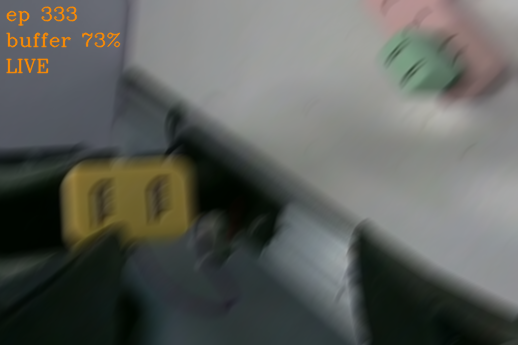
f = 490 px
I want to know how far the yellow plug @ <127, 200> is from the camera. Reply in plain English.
158 millimetres or so.
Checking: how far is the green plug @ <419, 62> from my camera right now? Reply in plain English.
Looks like 310 millimetres.
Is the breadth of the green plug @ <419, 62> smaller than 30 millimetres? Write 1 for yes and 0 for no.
0
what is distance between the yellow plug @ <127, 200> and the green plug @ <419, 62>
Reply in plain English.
That's roughly 226 millimetres.
